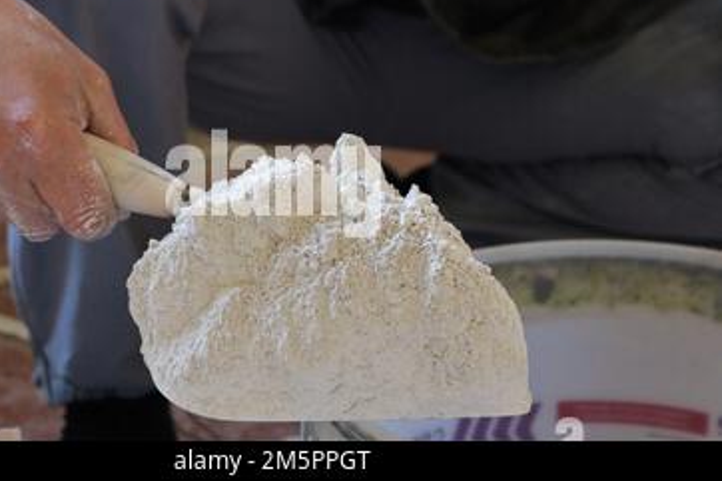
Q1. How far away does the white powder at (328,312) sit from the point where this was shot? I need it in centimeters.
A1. Around 73.2 cm

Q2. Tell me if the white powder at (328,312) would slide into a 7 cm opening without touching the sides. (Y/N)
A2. N

